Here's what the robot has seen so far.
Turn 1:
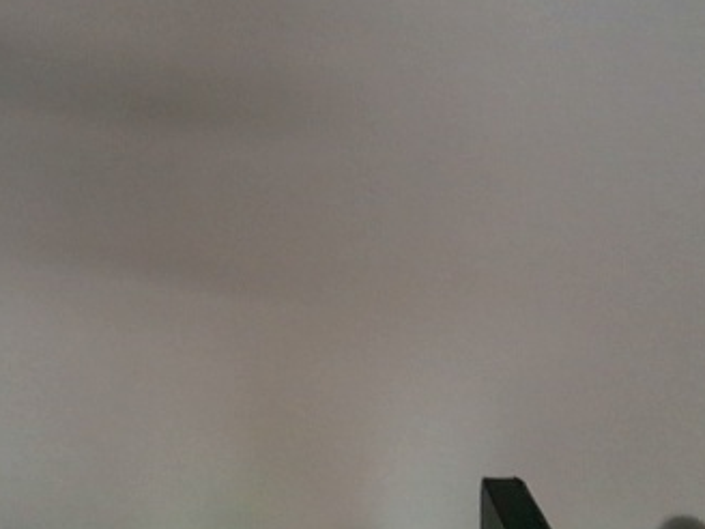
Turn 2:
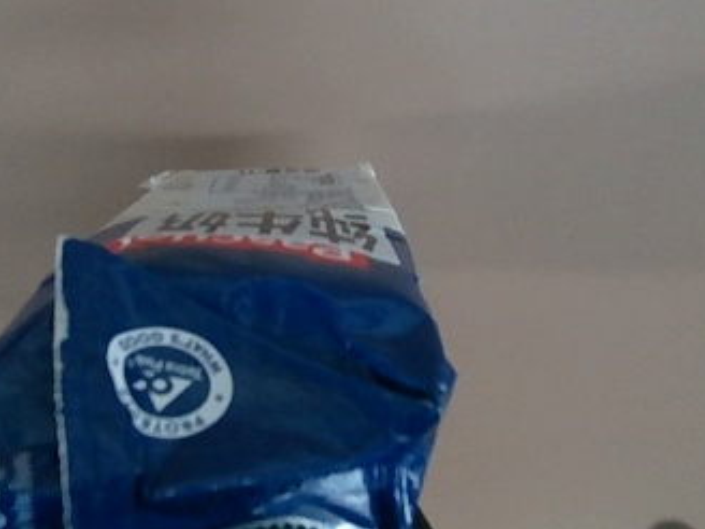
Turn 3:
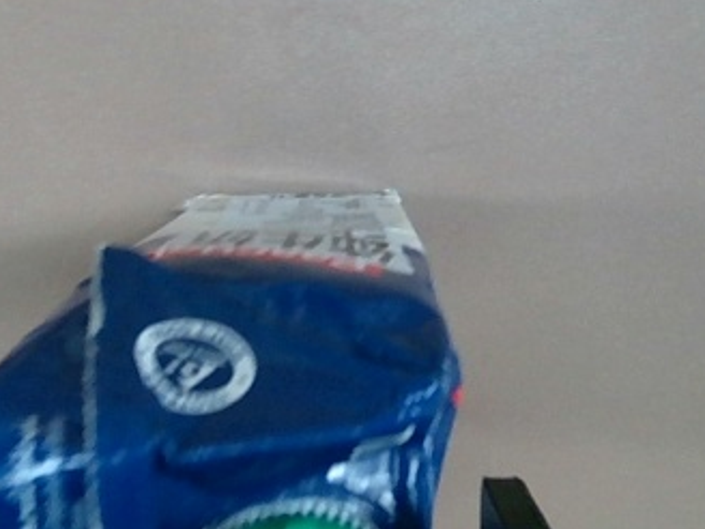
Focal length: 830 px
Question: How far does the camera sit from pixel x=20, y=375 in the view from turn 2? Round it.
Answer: Roughly 5in

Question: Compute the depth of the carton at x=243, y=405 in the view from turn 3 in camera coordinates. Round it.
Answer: Roughly 5in

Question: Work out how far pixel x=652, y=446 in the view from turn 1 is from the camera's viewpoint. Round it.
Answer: Roughly 24in

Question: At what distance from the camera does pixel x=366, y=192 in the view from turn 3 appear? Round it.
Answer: Roughly 11in

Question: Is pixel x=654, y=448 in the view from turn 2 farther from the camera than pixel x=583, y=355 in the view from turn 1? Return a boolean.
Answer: False

